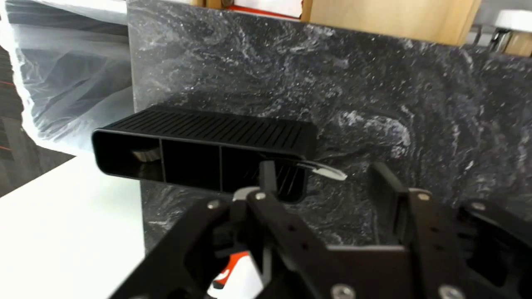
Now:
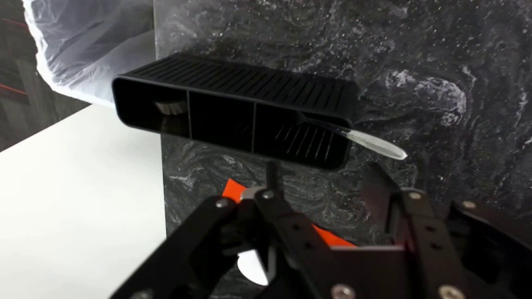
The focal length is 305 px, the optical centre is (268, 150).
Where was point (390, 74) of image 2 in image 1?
[341, 115]
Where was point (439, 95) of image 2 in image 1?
[385, 131]
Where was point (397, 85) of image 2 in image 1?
[349, 124]
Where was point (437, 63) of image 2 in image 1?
[379, 104]
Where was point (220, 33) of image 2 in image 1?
[191, 87]
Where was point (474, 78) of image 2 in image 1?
[412, 115]
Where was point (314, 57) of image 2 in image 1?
[274, 103]
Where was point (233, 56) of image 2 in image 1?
[204, 106]
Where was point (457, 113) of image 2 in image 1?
[404, 145]
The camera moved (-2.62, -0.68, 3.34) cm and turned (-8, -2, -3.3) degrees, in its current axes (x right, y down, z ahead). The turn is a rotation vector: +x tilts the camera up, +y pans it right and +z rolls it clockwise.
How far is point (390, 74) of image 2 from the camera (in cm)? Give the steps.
Same point in image 1: (341, 115)
Lens distortion: small
With the camera's turn undone = (341, 115) rotated by (8, 2, 3.3) degrees = (358, 75)
Shift in x = 358 - 390 = -32 px
Pixels from centre = 358 - 268 = 90 px
Depth = (focal length * move right - pixels from centre * move ahead) / shift = (305 * (-2.62) - 90 * 3.34) / (-32) = (-799.1 - 300.6) / (-32) = -1099.7 / (-32) = 34.4 cm
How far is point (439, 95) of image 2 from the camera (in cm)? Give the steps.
Same point in image 1: (385, 131)
Lens distortion: small
With the camera's turn undone = (385, 131) rotated by (8, 2, 3.3) degrees = (402, 94)
Shift in x = 402 - 439 = -37 px
Pixels from centre = 402 - 268 = 134 px
Depth = (focal length * move right - pixels from centre * move ahead) / shift = (305 * (-2.62) - 134 * 3.34) / (-37) = (-799.1 - 447.56) / (-37) = -1246.66 / (-37) = 33.7 cm
